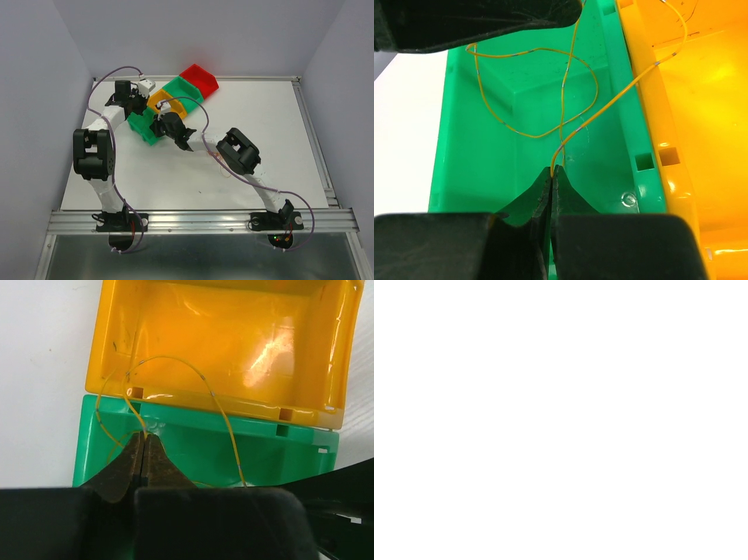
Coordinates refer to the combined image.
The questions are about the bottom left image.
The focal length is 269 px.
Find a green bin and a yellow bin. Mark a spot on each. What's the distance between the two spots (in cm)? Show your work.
Green bin: pixel (237, 446), depth ≈ 23.2 cm
Yellow bin: pixel (223, 337), depth ≈ 23.2 cm
Offset across the image ≈ 9.6 cm
Depth offset = 23.2 - 23.2 = 0.0 cm
Total distance = √(offset across the image² + depth offset²) = √(9.6² + 0.0²) = 9.6 cm
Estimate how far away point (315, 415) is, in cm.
15.4
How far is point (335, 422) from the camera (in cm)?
18.0
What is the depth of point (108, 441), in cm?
19.8
